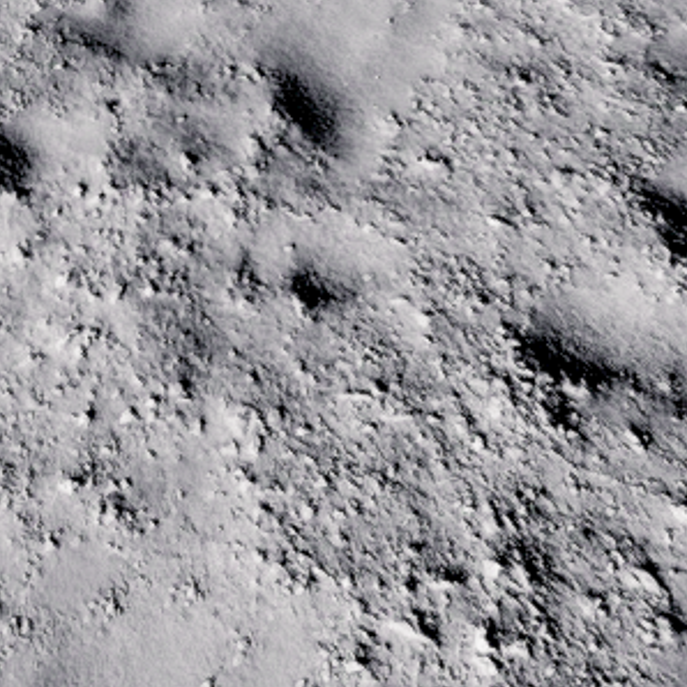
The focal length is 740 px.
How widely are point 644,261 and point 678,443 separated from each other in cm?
101

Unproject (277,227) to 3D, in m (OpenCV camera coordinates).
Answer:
(-0.37, -0.68, 4.26)

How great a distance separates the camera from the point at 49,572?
11.4ft

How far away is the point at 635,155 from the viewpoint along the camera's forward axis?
416 centimetres

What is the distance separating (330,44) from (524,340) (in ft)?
8.38

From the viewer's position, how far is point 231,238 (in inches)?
168

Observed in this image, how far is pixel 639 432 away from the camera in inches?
134

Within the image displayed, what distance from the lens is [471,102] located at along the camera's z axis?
14.8 ft

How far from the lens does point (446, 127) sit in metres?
4.45

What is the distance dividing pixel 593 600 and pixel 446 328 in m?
1.45

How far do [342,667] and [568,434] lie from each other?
4.74 ft

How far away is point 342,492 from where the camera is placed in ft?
11.4

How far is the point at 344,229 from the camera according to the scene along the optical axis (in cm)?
418

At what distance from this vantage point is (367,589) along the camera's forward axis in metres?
3.24

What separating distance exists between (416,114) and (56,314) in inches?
96.0

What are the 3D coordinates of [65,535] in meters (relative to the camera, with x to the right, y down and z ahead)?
(-1.31, 0.91, 3.56)

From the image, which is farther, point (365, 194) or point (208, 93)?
point (208, 93)

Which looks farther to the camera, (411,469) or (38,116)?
(38,116)

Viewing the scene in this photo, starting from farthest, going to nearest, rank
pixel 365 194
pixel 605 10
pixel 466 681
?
pixel 605 10, pixel 365 194, pixel 466 681

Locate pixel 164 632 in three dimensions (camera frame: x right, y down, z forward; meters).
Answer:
(-0.77, 1.26, 3.28)

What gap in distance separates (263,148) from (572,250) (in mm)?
1973

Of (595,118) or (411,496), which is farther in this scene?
(595,118)

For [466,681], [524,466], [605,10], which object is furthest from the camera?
[605,10]
